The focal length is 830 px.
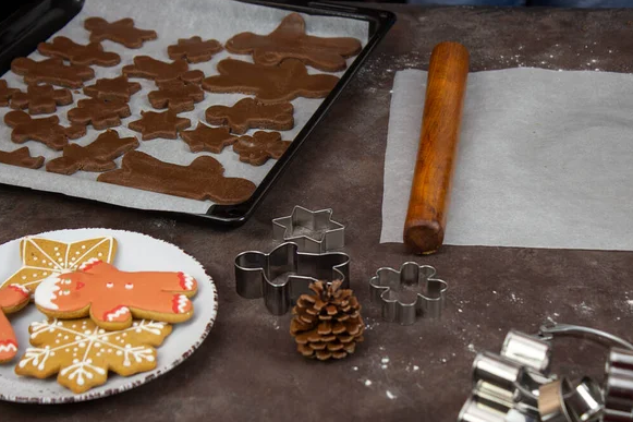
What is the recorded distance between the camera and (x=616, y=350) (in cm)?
77

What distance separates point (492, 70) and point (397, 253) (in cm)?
64

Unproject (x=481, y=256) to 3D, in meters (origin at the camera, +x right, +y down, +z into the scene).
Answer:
(0.22, 0.06, 1.11)

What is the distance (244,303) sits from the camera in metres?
1.03

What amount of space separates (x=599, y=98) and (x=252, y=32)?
72cm

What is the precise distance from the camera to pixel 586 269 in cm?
108

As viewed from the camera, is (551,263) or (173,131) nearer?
(551,263)

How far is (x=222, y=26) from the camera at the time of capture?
5.76 feet

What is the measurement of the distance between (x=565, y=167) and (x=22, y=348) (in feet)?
2.77

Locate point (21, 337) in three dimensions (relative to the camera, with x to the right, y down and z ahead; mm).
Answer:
(-335, 144, 939)

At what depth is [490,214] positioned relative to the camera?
47.1 inches

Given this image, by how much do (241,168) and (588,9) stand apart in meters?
0.97

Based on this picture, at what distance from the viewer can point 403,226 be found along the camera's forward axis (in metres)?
1.16

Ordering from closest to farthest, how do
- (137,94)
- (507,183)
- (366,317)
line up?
(366,317), (507,183), (137,94)

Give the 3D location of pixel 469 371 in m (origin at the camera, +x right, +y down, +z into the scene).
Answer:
(0.17, 0.18, 0.92)

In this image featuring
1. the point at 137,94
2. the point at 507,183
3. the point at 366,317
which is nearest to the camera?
the point at 366,317

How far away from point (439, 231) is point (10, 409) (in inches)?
22.1

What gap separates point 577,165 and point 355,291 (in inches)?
18.9

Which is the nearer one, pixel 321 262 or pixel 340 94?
pixel 321 262

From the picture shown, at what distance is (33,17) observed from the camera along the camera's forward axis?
173 centimetres

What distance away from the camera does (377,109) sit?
1493 mm

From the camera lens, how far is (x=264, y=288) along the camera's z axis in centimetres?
102

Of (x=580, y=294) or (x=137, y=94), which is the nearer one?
(x=580, y=294)
